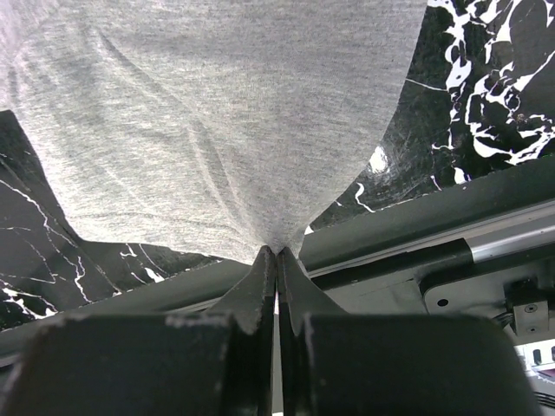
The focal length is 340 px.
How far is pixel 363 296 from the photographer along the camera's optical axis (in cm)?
21.4

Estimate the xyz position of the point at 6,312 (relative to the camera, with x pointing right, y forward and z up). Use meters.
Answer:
(-0.208, 0.254, -0.076)

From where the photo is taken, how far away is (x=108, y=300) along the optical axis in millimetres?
238

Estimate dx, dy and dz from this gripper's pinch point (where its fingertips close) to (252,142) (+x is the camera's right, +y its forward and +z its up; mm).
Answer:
(-11, 5, 51)

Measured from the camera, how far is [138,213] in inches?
7.26

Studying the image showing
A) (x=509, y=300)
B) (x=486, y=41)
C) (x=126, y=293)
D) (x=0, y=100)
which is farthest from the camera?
(x=126, y=293)

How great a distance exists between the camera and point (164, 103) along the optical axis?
157mm

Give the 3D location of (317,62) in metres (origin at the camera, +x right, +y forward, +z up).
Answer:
(0.015, 0.140, 0.062)

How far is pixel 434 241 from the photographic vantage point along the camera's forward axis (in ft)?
0.660

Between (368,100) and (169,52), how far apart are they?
8.8 centimetres

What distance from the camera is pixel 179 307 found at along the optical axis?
23.6 centimetres

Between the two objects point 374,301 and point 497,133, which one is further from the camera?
point 374,301

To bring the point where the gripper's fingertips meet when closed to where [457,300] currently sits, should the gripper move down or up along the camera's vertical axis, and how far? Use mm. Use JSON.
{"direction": "down", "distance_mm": 33}

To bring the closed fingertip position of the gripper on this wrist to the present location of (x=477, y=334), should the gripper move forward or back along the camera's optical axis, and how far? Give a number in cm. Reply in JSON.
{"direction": "back", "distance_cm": 11.6}

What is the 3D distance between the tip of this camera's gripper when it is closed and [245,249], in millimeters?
42

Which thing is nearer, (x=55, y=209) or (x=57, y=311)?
(x=55, y=209)

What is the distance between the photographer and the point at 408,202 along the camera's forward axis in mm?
189

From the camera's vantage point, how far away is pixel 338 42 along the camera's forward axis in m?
0.136

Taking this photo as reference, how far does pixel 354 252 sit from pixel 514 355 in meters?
0.183

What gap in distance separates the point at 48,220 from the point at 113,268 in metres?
0.048

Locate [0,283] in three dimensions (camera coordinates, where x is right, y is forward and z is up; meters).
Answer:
(-0.199, 0.238, -0.051)

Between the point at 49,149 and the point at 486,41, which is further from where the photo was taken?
the point at 49,149

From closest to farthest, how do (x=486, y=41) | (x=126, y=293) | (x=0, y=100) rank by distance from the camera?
(x=486, y=41) → (x=0, y=100) → (x=126, y=293)

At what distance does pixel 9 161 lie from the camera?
184mm

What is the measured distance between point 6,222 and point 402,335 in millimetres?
252

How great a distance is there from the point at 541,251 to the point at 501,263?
20mm

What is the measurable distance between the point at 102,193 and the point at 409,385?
18.6 centimetres
